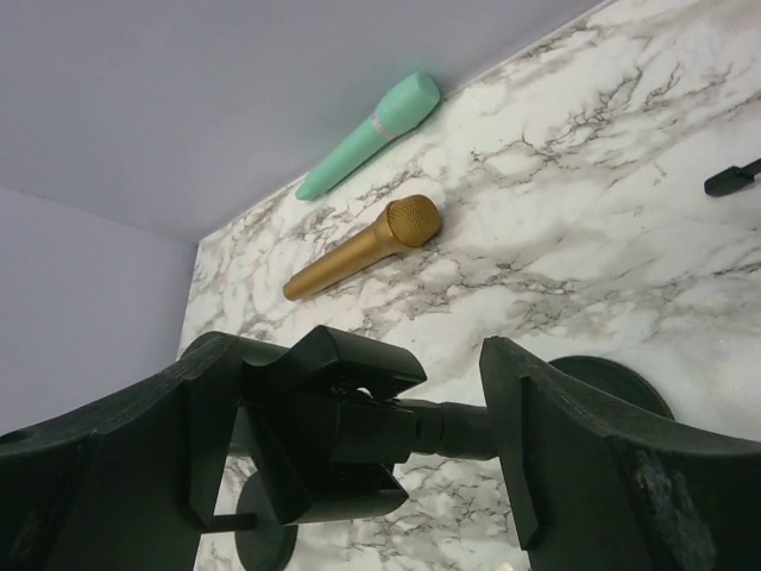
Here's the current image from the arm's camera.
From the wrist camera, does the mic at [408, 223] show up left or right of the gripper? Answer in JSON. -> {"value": "right"}
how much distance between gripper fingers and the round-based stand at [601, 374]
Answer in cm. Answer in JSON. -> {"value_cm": 20.0}
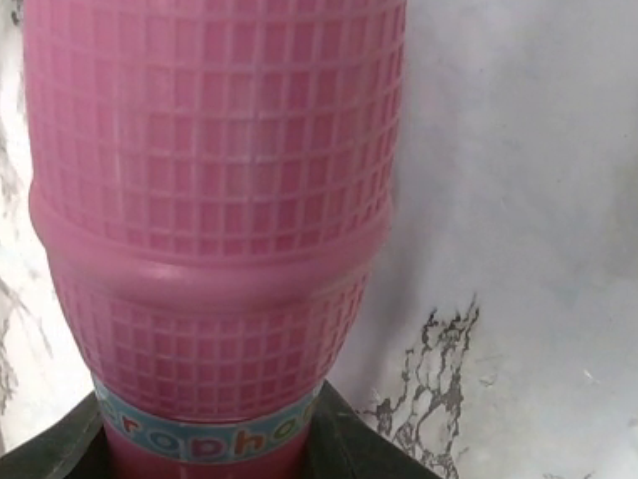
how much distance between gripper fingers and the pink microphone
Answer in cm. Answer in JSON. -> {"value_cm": 9.9}
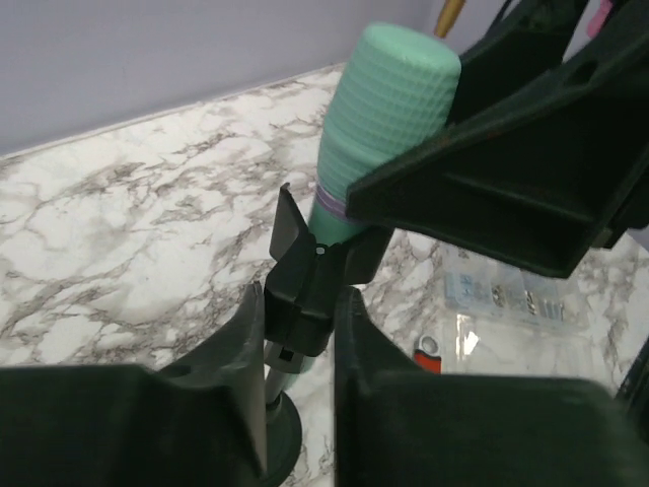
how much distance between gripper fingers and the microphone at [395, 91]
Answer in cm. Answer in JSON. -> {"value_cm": 7.8}
